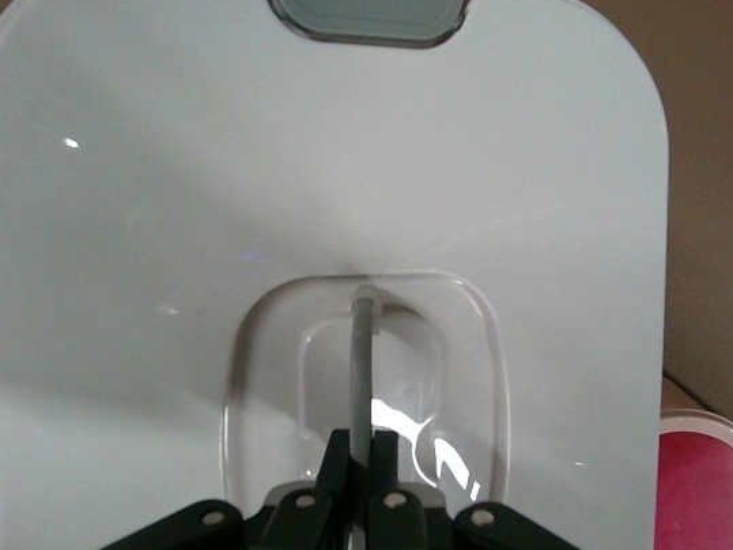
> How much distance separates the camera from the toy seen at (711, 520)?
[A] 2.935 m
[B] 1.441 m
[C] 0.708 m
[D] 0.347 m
D
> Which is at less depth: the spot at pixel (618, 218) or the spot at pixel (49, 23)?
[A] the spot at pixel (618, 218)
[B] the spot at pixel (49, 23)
B
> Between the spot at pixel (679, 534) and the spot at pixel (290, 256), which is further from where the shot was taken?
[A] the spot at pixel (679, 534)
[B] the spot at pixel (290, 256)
A
